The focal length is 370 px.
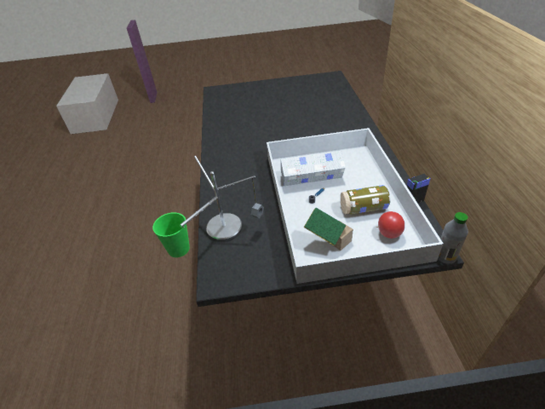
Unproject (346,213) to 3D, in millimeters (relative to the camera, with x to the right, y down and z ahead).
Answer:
(233, 28, 1168)

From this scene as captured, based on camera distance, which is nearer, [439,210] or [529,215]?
[529,215]

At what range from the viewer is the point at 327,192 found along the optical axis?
4.198ft

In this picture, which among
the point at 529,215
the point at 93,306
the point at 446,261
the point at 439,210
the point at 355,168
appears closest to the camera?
the point at 446,261

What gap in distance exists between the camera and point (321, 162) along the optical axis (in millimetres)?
1281

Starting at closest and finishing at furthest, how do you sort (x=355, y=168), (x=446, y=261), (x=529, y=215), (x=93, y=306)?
(x=446, y=261), (x=529, y=215), (x=355, y=168), (x=93, y=306)

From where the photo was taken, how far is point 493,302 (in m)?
1.343

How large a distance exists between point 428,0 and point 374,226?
101.5cm

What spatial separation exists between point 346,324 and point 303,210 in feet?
2.800

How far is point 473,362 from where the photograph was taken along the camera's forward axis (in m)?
1.539

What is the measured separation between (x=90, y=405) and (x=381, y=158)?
1603mm

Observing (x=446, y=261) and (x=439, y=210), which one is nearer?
(x=446, y=261)

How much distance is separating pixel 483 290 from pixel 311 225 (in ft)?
2.661

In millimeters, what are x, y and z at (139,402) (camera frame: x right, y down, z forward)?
(-579, 861, 1608)

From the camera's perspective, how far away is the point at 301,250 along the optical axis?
1101mm

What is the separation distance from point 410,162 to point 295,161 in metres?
0.861

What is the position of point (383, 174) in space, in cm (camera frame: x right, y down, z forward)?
(40.0, -10.9, 133.1)

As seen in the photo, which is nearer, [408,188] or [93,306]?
[408,188]

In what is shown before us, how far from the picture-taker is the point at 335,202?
1242 millimetres

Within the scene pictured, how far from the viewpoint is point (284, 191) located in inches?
51.25

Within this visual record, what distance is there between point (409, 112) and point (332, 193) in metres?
0.829

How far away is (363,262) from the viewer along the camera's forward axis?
0.994m

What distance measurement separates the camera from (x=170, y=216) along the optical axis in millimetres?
1049
